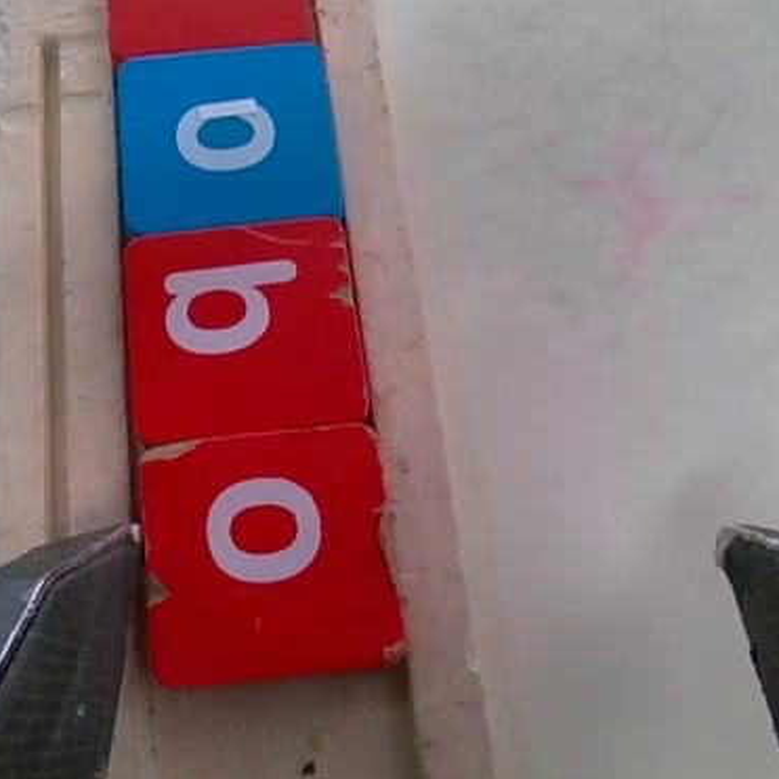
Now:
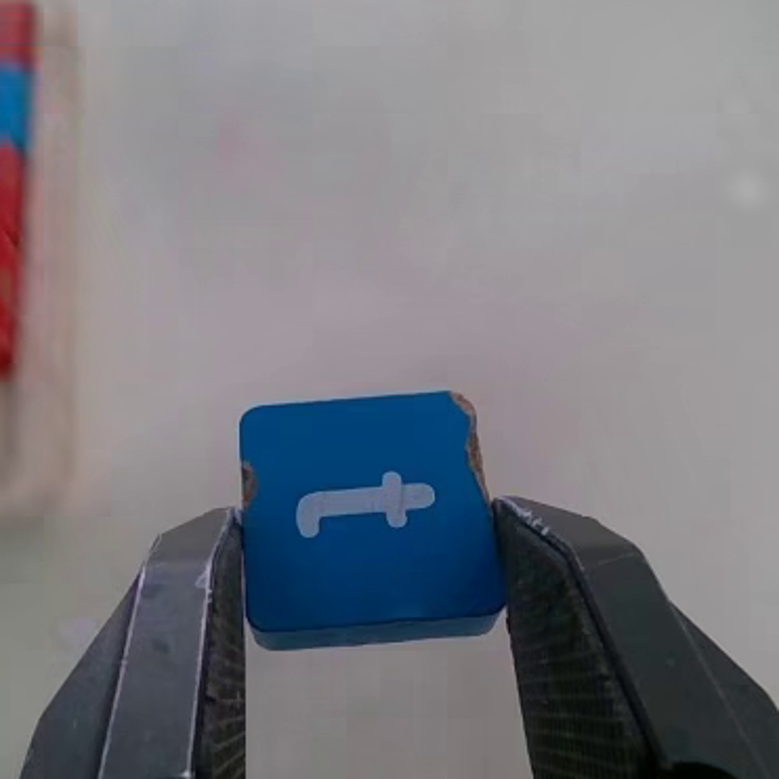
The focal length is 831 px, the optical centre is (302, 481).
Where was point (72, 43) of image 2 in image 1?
out of view
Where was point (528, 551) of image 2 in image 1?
on the gripper
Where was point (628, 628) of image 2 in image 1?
on the gripper
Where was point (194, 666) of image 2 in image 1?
on the gripper
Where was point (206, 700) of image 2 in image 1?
on the gripper
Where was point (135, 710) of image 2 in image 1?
on the gripper
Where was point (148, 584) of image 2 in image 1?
on the gripper
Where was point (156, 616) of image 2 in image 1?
on the gripper
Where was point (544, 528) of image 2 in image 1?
on the gripper
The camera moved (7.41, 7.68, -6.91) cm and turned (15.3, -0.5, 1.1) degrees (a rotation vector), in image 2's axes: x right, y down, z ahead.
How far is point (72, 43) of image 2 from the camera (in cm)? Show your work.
Match in image 1: out of view, so can't triangulate
Depth by eye ≈ 23.0 cm
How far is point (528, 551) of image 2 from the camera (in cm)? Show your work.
Match in image 1: it moves with the camera, so can't triangulate
Depth by eye ≈ 8.7 cm
